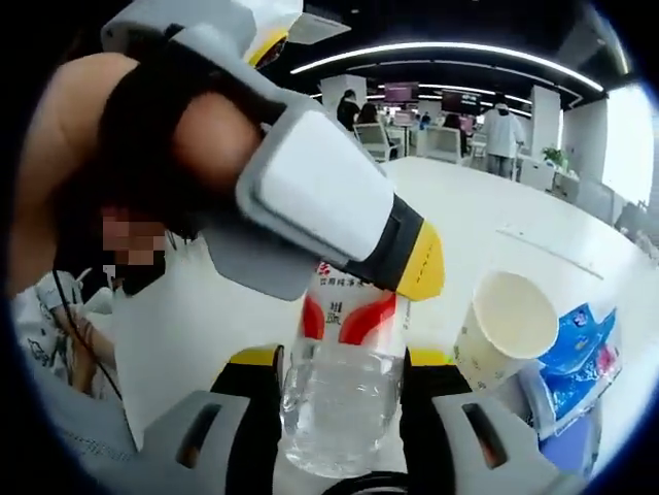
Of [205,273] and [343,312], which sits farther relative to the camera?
[205,273]

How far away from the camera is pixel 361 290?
0.309ft

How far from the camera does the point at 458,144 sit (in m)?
1.888

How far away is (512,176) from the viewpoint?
6.470 feet

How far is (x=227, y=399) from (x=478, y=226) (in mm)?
427

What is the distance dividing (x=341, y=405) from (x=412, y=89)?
3.501m

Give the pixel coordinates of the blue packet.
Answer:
[582,350]

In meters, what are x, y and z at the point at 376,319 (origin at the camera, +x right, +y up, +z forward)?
(0.016, -0.029, 0.090)

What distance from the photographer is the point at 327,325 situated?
0.297ft

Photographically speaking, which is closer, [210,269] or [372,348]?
[372,348]

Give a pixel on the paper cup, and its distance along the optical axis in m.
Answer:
(505, 325), 0.092 m

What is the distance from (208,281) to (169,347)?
114 millimetres

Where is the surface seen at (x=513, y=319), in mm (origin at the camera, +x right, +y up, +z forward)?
(104, -41, 94)

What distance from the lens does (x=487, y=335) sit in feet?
0.287

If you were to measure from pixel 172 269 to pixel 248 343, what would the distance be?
229 millimetres

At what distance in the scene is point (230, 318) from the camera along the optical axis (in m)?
0.208

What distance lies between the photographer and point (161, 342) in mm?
170

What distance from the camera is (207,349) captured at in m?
0.173

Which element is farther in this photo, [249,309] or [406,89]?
[406,89]
